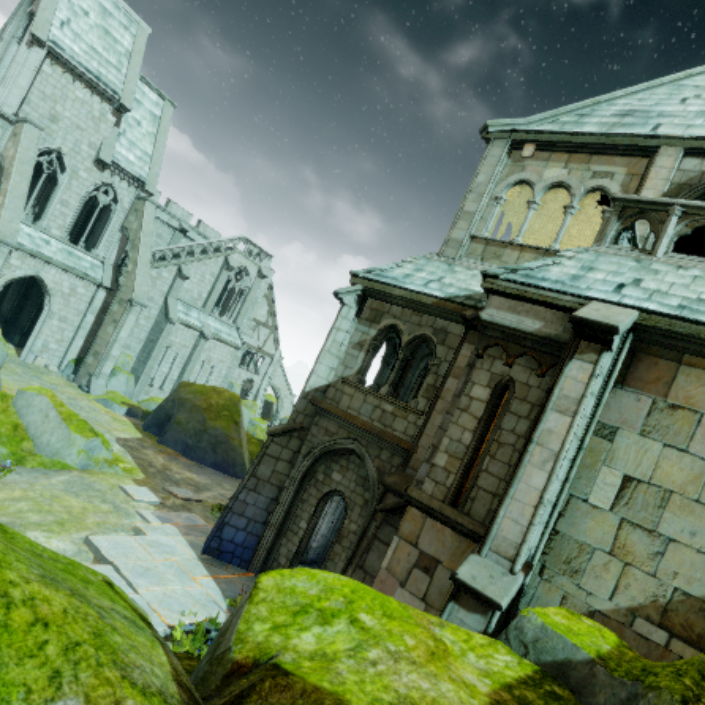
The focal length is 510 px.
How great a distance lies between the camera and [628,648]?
4.27 m

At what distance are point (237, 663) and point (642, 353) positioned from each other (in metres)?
7.53

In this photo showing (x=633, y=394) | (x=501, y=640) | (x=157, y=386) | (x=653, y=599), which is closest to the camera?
(x=501, y=640)

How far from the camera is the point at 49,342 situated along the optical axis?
29970 millimetres

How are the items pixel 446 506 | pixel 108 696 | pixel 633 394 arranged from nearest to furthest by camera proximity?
pixel 108 696
pixel 633 394
pixel 446 506

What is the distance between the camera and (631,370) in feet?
26.0

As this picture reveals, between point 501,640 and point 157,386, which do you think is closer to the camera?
point 501,640

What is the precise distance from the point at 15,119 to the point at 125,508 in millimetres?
22559

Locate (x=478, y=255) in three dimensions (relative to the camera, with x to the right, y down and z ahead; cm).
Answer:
(345, -262, 1387)

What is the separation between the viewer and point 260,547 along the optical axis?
13284 millimetres

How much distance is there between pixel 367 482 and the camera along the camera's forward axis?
41.2 ft

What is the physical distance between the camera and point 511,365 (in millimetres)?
8989

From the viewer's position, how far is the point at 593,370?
7506mm

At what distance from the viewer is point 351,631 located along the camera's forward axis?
319cm

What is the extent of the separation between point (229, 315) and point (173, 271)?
8.65 metres

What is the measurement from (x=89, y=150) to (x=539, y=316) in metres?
29.5

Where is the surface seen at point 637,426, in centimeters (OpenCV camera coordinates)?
(439, 115, 764)

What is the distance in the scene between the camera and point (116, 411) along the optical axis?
26561 mm

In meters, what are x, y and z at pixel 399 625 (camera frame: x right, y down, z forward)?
(0.33, 1.90, 3.43)

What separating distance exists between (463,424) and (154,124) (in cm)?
3226

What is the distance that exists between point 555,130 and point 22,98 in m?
26.3

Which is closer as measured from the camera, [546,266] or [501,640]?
[501,640]

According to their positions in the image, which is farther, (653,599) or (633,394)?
(633,394)
